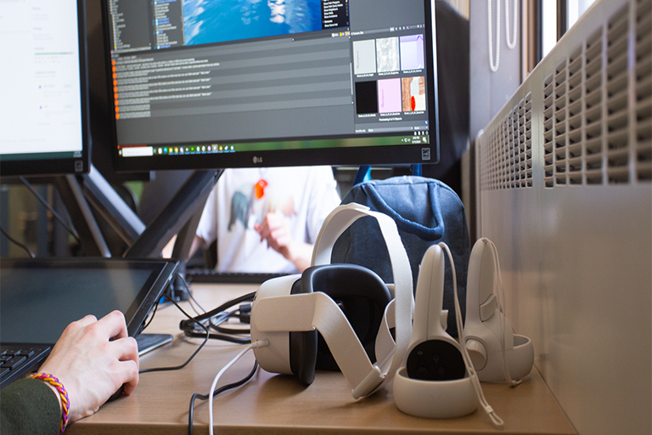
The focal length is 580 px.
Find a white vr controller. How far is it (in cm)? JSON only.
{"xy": [433, 353], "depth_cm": 47.5}
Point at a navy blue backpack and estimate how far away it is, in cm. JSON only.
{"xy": [416, 230], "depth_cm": 62.5}
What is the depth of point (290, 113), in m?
0.80
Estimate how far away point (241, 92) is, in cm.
81.6
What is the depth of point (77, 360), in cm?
53.0
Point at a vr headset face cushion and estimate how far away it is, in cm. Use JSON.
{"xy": [354, 306], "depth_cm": 57.7}
